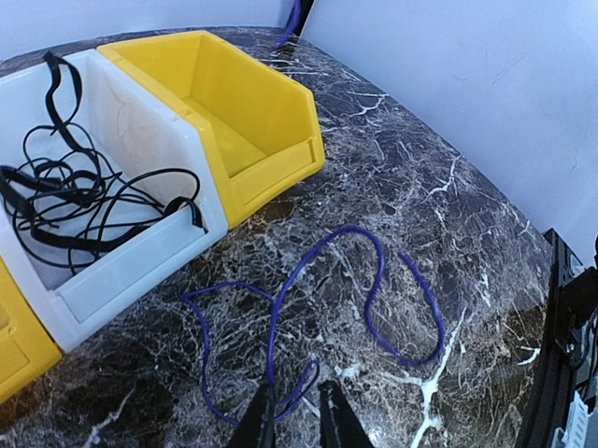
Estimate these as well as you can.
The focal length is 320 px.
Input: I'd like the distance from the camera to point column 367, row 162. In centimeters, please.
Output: 35.7 cm.
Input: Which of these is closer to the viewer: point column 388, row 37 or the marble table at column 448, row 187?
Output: The marble table at column 448, row 187.
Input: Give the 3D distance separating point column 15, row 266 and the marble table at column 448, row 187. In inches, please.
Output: 17.6 in.
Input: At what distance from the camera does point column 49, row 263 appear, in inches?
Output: 6.4 in.
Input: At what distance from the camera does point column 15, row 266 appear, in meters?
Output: 0.098 m.
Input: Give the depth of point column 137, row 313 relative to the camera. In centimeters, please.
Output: 17.1 cm.
